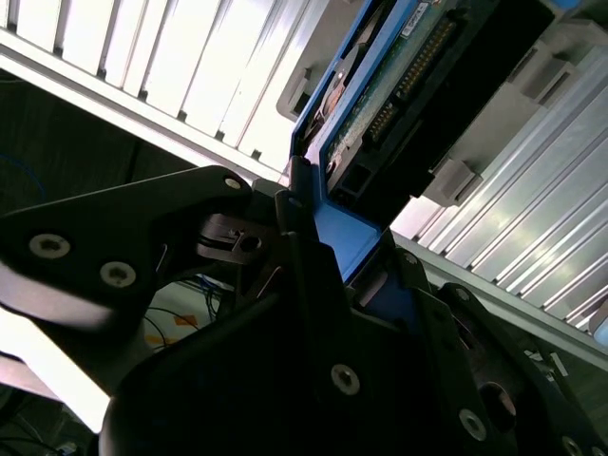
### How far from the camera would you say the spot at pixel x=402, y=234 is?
42 cm

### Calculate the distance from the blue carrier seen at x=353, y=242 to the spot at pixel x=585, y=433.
8 cm

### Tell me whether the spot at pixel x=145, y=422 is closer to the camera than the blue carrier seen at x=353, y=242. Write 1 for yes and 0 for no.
1

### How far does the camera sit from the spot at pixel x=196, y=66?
34 cm

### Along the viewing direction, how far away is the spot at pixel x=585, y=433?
8 cm

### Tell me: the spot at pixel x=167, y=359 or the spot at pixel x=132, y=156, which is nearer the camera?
the spot at pixel x=167, y=359

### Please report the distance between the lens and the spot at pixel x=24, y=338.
7 cm

